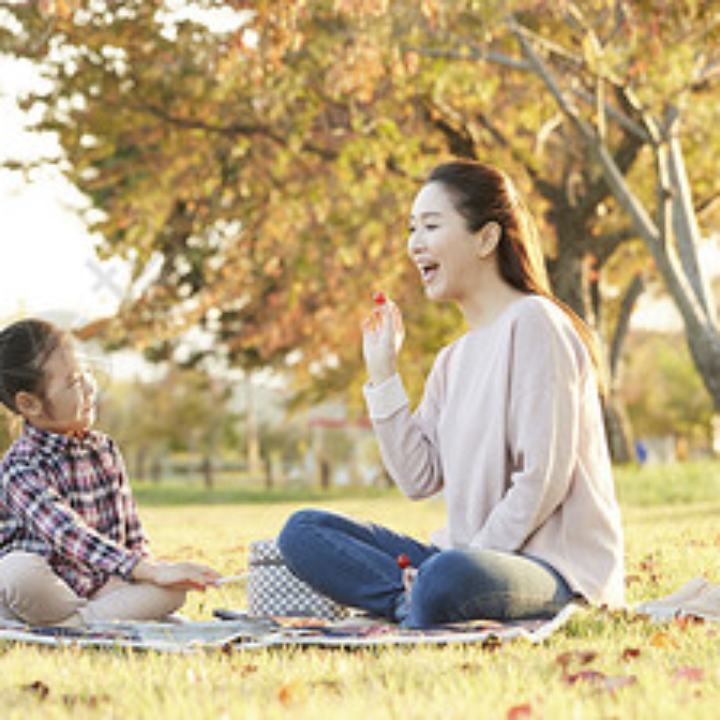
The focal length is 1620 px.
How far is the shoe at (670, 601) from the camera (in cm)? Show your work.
Edge pixels: (638, 615), (710, 582)
Physical span parallel to the image plane: about 25.3 cm
Span in the image = sqrt((710 - 638)^2 + (615 - 582)^2) = 79 px
Depth = focal length * physical span / span in the image = 1620 * 25.3 / 79 = 518.8 cm
